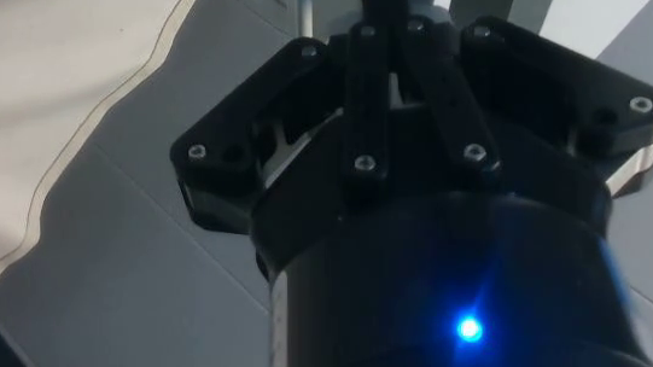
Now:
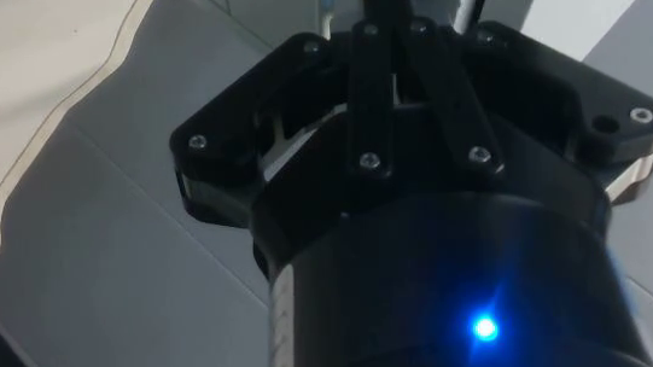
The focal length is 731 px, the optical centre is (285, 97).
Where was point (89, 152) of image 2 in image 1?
[111, 172]
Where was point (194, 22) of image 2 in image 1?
[218, 45]
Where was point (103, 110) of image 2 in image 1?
[126, 131]
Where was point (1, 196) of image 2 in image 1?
[43, 189]
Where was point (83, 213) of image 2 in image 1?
[104, 232]
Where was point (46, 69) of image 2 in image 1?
[92, 65]
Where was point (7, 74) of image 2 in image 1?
[57, 66]
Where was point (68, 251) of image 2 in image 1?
[87, 270]
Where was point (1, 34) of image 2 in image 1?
[55, 26]
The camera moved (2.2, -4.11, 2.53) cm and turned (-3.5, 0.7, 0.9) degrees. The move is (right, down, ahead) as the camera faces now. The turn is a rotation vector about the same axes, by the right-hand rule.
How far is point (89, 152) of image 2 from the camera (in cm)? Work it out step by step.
Same point in image 1: (111, 172)
Lens distortion: small
Without the rotation = (111, 172) rotated by (3.5, -0.7, -0.9) degrees = (103, 130)
Parallax in y = 130 - 152 = -22 px
Pixels from centre = 130 - 97 = 33 px
Depth = (focal length * move down - pixels from centre * move ahead) / parallax = (731 * (-4.11) - 33 * 2.53) / (-22) = (-3004.41 - 83.49) / (-22) = -3087.9 / (-22) = 140.4 cm
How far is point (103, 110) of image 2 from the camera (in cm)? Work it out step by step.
Same point in image 1: (126, 131)
Lens distortion: small
Without the rotation = (126, 131) rotated by (3.5, -0.7, -0.9) degrees = (117, 89)
Parallax in y = 89 - 110 = -21 px
Pixels from centre = 89 - 97 = -8 px
Depth = (focal length * move down - pixels from centre * move ahead) / parallax = (731 * (-4.11) - (-8) * 2.53) / (-21) = (-3004.41 - (-20.24)) / (-21) = -2984.17 / (-21) = 142.1 cm
